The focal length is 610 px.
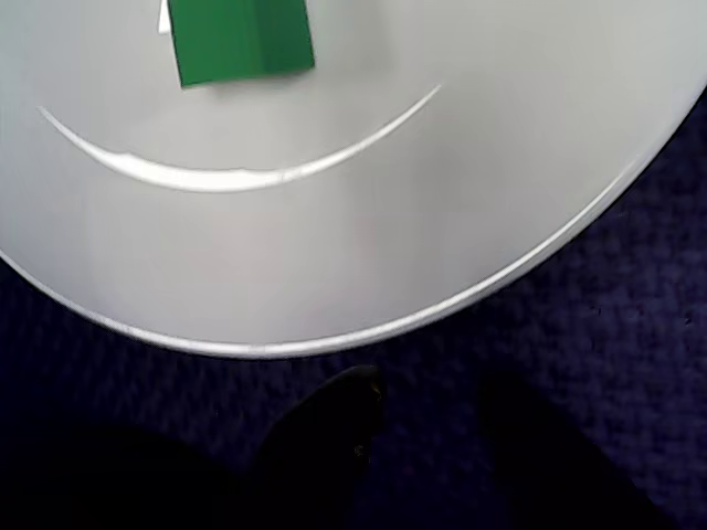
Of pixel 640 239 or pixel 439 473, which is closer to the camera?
pixel 640 239

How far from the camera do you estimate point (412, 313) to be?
0.123 meters

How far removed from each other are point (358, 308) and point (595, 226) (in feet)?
0.172

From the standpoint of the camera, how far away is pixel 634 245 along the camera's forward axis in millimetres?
114

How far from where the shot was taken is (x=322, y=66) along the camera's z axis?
0.129 metres

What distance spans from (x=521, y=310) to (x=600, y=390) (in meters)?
0.026

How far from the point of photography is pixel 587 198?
100mm

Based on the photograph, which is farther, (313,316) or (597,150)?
(313,316)

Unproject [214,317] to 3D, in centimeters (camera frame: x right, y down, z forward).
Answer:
(-4.4, 1.3, 14.0)

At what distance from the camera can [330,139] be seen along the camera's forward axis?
13.3 centimetres

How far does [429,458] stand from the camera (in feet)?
0.505

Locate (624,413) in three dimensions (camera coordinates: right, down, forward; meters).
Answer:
(0.051, 0.034, 0.123)

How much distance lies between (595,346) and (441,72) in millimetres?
66

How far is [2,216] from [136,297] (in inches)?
2.50

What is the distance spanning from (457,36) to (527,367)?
7.3cm

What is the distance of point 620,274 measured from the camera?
117mm

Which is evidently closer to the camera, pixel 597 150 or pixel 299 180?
pixel 597 150

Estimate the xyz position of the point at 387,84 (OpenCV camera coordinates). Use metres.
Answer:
(-0.002, -0.037, 0.124)

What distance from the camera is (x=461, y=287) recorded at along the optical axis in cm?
11.7

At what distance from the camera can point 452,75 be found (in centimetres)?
11.6
